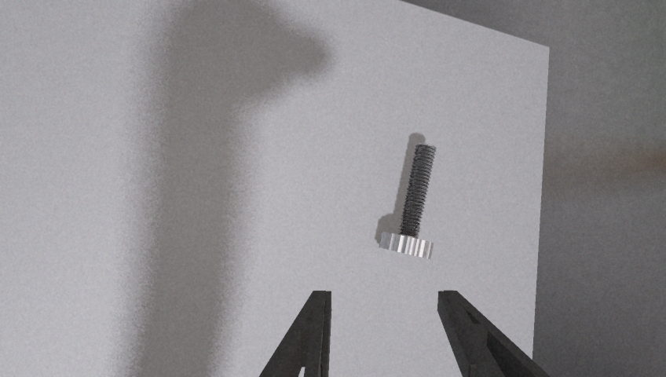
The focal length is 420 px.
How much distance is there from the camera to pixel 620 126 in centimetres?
177.8

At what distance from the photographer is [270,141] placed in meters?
0.360

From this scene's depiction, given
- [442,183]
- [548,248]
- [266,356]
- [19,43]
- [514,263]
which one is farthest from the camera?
[548,248]

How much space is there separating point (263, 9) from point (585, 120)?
1.704m

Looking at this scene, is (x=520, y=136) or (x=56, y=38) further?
(x=520, y=136)

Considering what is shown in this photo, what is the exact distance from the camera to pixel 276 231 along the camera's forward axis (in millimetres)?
363

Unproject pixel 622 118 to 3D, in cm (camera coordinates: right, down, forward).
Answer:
(121.8, -29.6, 178.5)

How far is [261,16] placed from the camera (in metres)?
0.357

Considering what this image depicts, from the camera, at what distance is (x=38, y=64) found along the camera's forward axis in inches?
11.44

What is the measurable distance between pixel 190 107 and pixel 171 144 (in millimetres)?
33

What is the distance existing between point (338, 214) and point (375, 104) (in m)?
0.111

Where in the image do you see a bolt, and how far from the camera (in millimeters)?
(414, 207), 386 millimeters

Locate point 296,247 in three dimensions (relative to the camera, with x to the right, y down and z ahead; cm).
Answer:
(-3.2, 5.1, 37.0)

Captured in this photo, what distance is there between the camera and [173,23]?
1.074ft

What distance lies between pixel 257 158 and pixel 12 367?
0.727 feet

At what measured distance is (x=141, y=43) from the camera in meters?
0.318

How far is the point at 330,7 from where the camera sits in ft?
1.257
